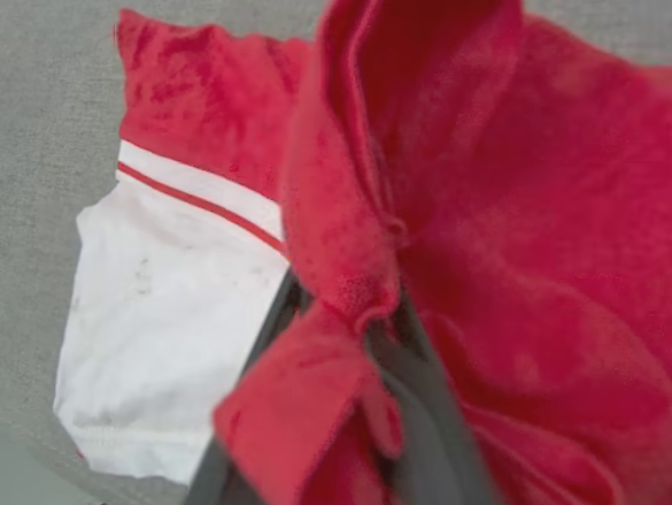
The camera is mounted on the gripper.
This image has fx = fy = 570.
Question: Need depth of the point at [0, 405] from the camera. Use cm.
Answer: About 26.9 cm

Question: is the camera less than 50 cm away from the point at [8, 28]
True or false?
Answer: True

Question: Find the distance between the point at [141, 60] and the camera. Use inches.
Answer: About 9.4 in

